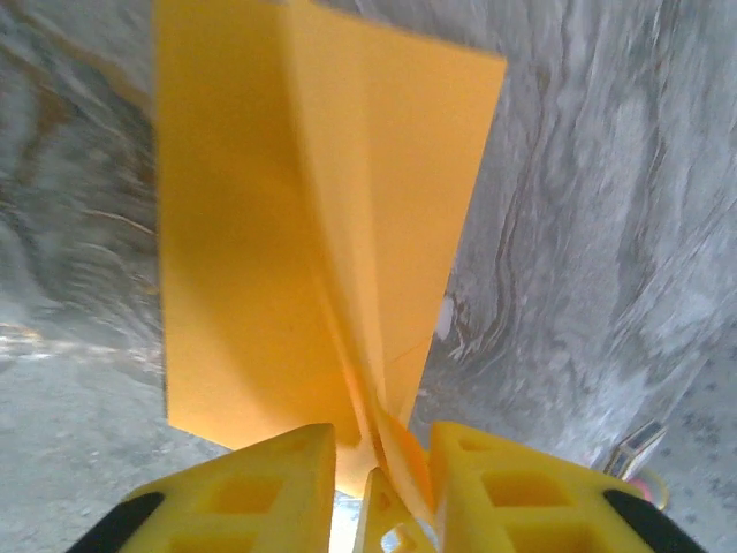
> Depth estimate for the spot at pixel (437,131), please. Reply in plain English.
0.129 m.
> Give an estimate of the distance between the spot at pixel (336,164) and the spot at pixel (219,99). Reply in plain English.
That's roughly 0.032 m.
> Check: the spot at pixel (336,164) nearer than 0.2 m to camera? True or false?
True
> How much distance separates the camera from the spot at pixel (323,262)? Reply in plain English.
It's 0.120 m away.
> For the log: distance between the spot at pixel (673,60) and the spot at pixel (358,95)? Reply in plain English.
About 0.167 m.
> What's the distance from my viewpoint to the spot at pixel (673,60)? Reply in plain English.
It's 0.194 m away.
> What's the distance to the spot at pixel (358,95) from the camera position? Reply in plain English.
0.108 m.
